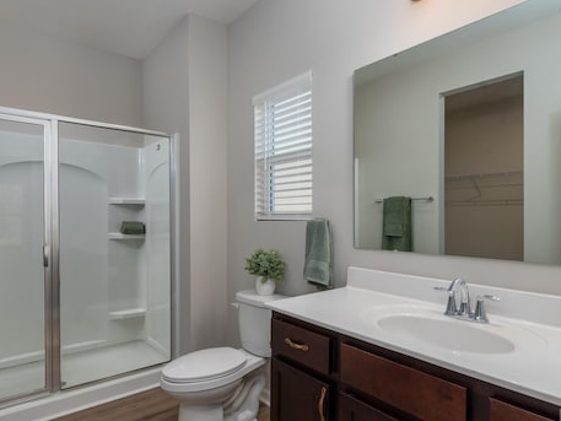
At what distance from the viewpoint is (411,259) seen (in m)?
1.53

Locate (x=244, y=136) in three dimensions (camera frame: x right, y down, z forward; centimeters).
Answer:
(-25, -53, 254)

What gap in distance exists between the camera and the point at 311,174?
2.04m

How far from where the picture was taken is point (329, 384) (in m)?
1.17

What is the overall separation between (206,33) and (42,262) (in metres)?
2.00

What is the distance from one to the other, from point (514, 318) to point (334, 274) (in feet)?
2.86

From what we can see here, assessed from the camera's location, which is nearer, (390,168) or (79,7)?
(390,168)

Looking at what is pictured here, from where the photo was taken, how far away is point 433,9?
4.79 feet

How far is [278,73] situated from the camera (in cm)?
226

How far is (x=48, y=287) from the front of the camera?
2393 millimetres

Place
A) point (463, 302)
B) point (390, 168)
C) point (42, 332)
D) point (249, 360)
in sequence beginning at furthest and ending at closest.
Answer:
point (42, 332) → point (249, 360) → point (390, 168) → point (463, 302)

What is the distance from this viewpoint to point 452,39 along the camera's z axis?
1396mm

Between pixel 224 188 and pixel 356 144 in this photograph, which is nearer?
pixel 356 144

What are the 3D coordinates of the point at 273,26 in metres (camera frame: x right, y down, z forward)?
(-0.04, -1.21, 2.32)

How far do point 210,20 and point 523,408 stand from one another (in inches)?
114

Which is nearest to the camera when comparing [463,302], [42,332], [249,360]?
[463,302]

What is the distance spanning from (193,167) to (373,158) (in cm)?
141

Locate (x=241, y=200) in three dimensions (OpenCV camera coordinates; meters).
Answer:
(-0.28, -0.07, 2.56)

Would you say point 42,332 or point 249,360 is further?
point 42,332

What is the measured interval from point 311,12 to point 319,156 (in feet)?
2.76

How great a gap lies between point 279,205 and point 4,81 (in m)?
2.45

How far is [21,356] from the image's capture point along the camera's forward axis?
98.9 inches

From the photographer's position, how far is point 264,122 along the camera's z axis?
7.89 feet
